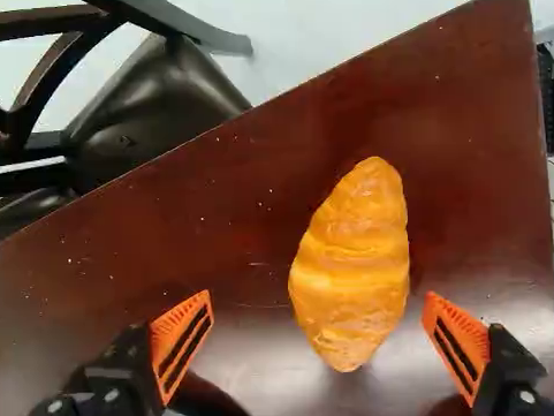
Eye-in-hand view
what's the real distance the point at [321, 285] to the point at [253, 113]
4 inches
Measure how far the point at [200, 66] and the point at [454, 307] are from each other.
19 inches
Say whether the point at [253, 113] sits closer to the lens than the point at [200, 66] does.
yep
